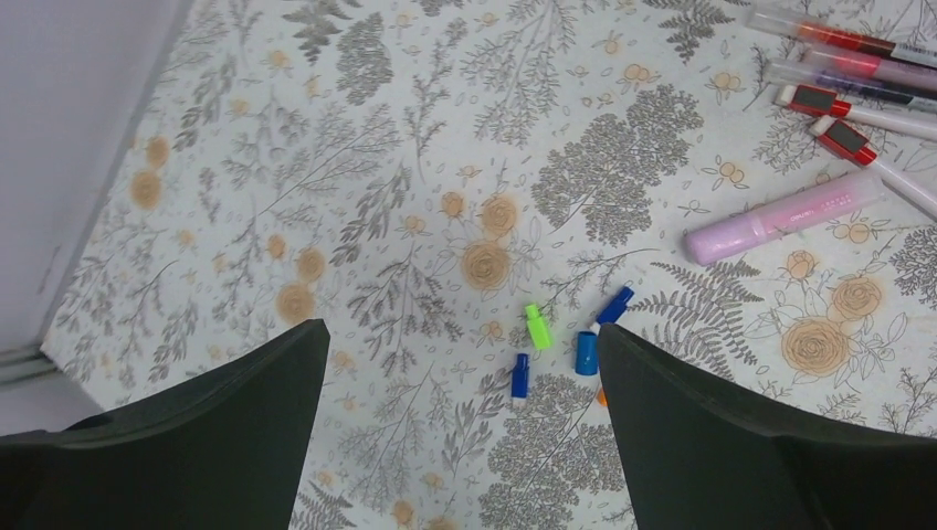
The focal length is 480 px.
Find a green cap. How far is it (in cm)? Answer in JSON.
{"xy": [538, 328], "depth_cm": 36.1}
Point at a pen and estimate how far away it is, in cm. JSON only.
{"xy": [808, 99], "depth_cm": 30.1}
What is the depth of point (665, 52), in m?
0.332
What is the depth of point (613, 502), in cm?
36.8
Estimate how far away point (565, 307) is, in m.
0.366
